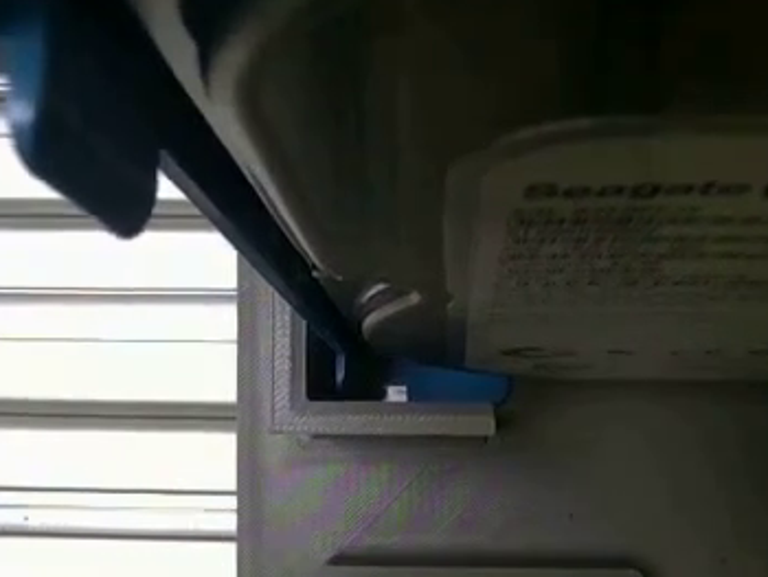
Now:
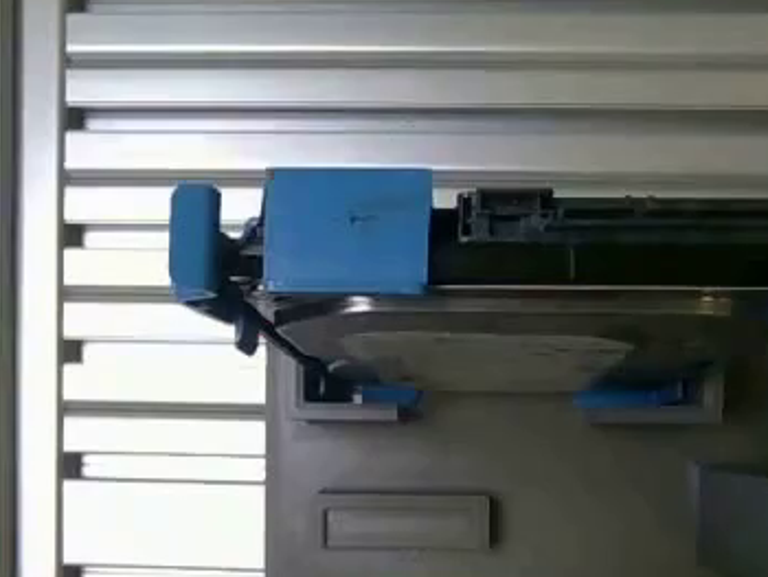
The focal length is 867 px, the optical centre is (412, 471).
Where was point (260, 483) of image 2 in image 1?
[224, 536]
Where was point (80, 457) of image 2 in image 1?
out of view
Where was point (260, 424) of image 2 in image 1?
[227, 438]
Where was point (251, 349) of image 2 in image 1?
[117, 205]
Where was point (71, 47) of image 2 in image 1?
out of view
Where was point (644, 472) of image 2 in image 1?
out of view
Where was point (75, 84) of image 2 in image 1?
out of view
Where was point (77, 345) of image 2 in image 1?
out of view
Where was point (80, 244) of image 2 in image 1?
out of view
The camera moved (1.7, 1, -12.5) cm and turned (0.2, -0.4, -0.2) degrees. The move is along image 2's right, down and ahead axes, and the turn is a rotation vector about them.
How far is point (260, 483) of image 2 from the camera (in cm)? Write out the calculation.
In image 1: (224, 536)
Lens distortion: small
Corrected for the turn = (224, 536) rotated by (-0.2, 0.4, 0.2) degrees = (230, 538)
Parallax in y = 538 - 483 = 55 px
Pixels from centre = 538 - 471 = 67 px
Depth = (focal length · move down - pixels from centre · move ahead) / parallax = (867 · 1 - 67 · (-12.5)) / 55 = (867 - (-837.5)) / 55 = 1704.5 / 55 = 31.0 cm
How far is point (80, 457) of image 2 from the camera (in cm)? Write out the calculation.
In image 1: out of view, so can't triangulate
Depth by eye ≈ 30.5 cm
